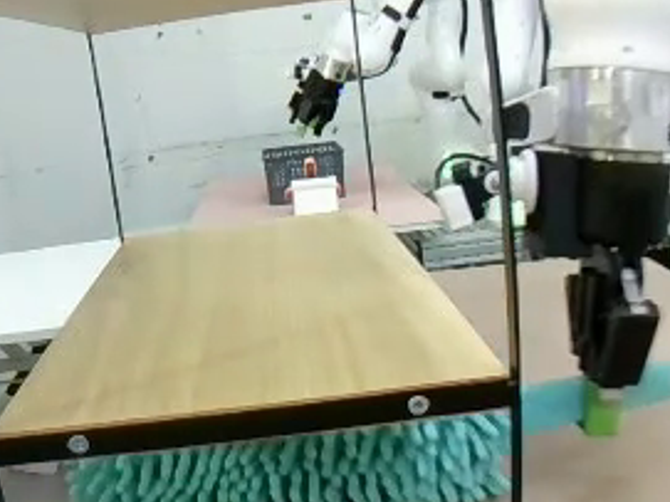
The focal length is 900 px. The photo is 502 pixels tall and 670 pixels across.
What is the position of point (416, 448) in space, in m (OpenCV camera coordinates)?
(0.053, 0.122, 0.553)

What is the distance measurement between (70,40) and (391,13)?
5.968 ft

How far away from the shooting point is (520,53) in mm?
2038

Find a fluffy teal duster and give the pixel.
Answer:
(288,480)

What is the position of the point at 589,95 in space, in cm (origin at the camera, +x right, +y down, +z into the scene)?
(15.3, -9.4, 51.7)

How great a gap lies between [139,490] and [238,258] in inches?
6.45

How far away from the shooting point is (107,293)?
51.2 centimetres

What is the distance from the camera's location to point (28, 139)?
3472 mm

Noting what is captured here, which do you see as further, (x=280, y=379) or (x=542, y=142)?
(x=542, y=142)

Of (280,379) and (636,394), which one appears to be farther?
(636,394)

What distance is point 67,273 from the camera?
1.403 m

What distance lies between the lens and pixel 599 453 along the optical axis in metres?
0.611

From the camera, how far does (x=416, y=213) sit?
194.6cm

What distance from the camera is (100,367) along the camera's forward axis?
0.382 meters

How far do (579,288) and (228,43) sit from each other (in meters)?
3.166

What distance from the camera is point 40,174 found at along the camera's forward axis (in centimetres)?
351.0

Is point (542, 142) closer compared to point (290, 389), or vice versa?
point (290, 389)

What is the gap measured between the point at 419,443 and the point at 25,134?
10.648ft
